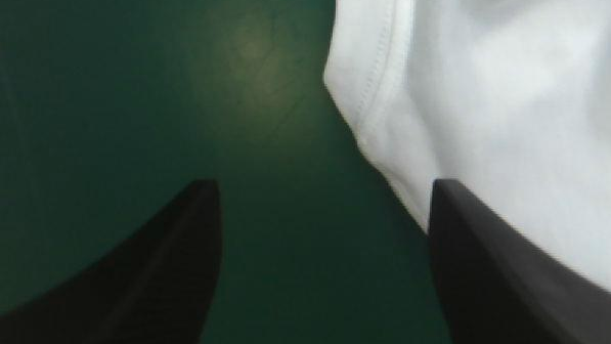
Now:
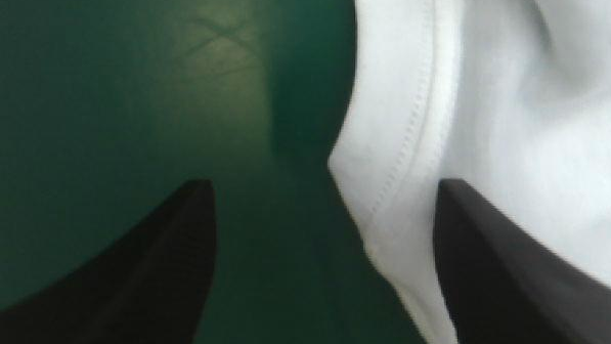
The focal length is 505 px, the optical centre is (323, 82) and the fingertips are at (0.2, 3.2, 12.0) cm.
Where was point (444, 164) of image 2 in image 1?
[409, 65]
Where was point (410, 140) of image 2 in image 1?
[382, 50]
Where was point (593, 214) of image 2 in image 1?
[532, 94]
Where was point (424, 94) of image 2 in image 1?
[389, 13]
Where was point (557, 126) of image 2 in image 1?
[497, 28]
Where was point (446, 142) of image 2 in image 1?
[409, 47]
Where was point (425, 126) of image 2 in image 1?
[392, 37]
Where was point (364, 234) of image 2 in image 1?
[355, 131]
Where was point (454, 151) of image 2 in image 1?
[416, 52]
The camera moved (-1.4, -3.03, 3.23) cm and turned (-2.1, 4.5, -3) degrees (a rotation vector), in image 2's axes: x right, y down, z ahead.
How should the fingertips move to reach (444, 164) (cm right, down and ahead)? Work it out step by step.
Match in image 1: (409, 65)
Lens distortion: small
Corrected for the turn = (409, 65) rotated by (2.1, -4.5, 3) degrees = (370, 50)
Disparity in y = 50 - 164 = -114 px
Pixels from centre = 50 - 82 = -32 px
Depth = (focal length * move down - pixels from centre * move ahead) / disparity = (505 * (-3.03) - (-32) * 3.23) / (-114) = (-1530.15 - (-103.36)) / (-114) = -1426.79 / (-114) = 12.5 cm
Right of the camera = (x - centre x) * depth / focal length = (444 - 323) * 12.5 / 505 = 3.0 cm
Down from the camera = (y - centre y) * depth / focal length = (164 - 82) * 12.5 / 505 = 2.0 cm
From the fingertips = (right, down, depth) - fingertips = (3.0, 2.0, 12.5) - (0.2, 3.2, 12.0) = (2.8, -1.2, 0.5) cm
Between the fingers? maybe
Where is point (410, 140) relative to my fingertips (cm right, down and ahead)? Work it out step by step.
Match in image 1: (382, 50)
Lens distortion: small
Corrected for the turn = (382, 50) rotated by (2.1, -4.5, 3) degrees = (344, 34)
Disparity in y = 34 - 140 = -106 px
Pixels from centre = 34 - 82 = -48 px
Depth = (focal length * move down - pixels from centre * move ahead) / disparity = (505 * (-3.03) - (-48) * 3.23) / (-106) = (-1530.15 - (-155.04)) / (-106) = -1375.11 / (-106) = 13.0 cm
Right of the camera = (x - centre x) * depth / focal length = (410 - 323) * 13.0 / 505 = 2.2 cm
Down from the camera = (y - centre y) * depth / focal length = (140 - 82) * 13.0 / 505 = 1.5 cm
From the fingertips = (right, down, depth) - fingertips = (2.2, 1.5, 13.0) - (0.2, 3.2, 12.0) = (2.0, -1.7, 1.0) cm
Between the fingers? maybe
